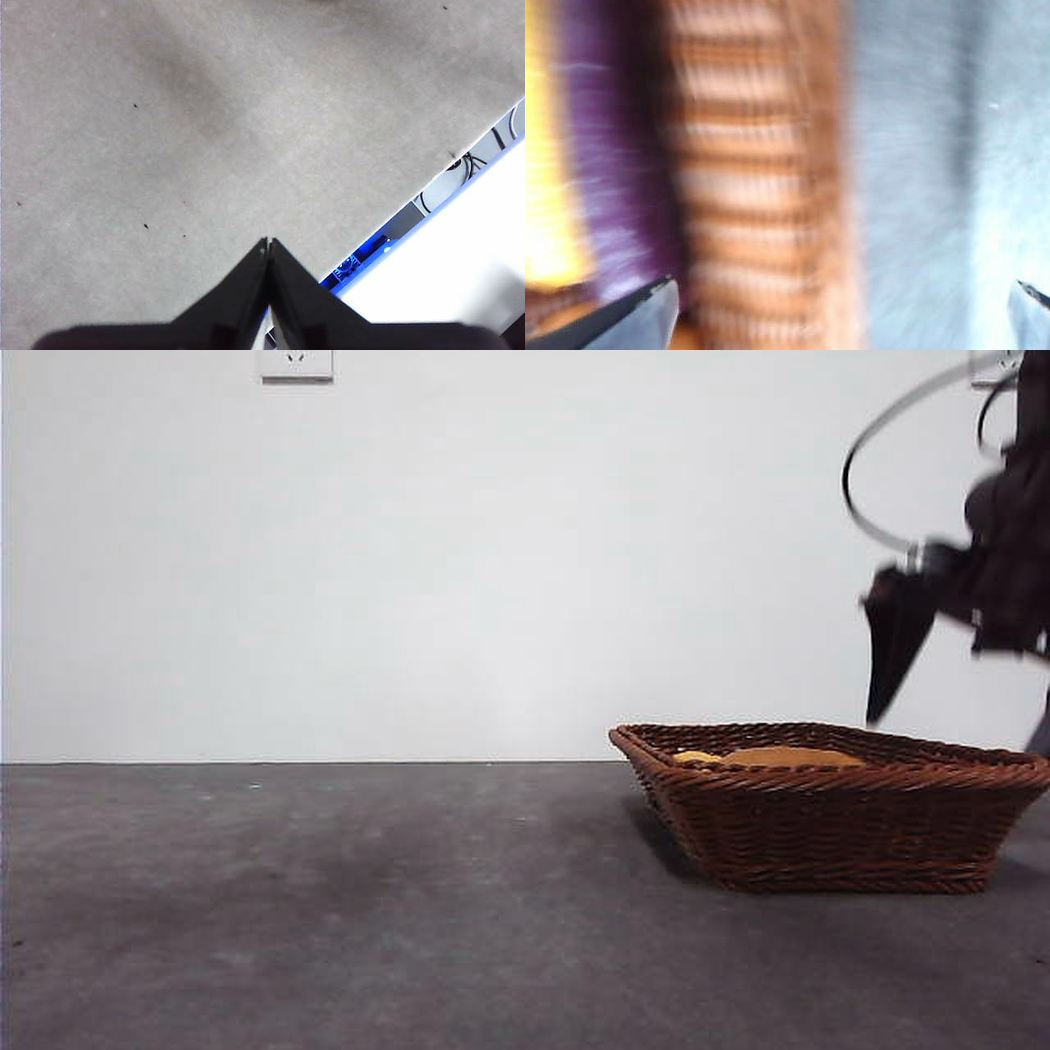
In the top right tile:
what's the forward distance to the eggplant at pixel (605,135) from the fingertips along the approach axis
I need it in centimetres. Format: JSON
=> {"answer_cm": 3.6}
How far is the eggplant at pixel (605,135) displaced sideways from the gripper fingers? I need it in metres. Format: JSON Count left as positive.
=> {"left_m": 0.079}
